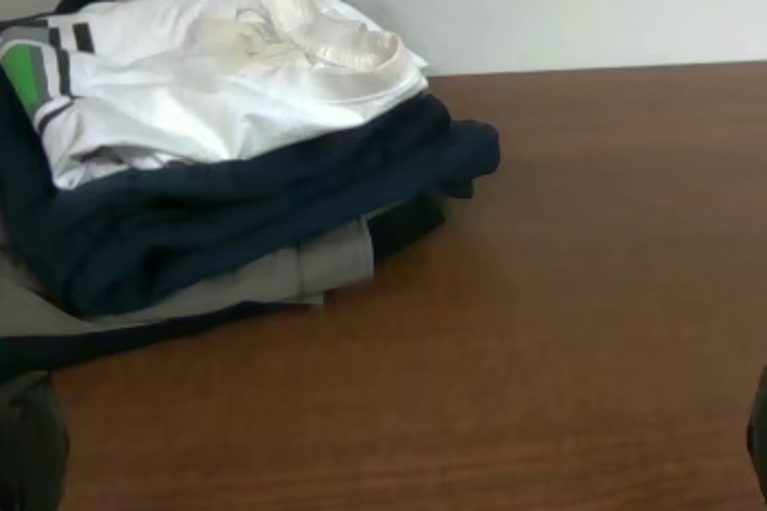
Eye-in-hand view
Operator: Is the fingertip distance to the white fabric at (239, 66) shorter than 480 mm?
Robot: Yes
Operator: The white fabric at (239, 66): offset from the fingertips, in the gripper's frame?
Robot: Left 103 mm / down 64 mm / forward 326 mm
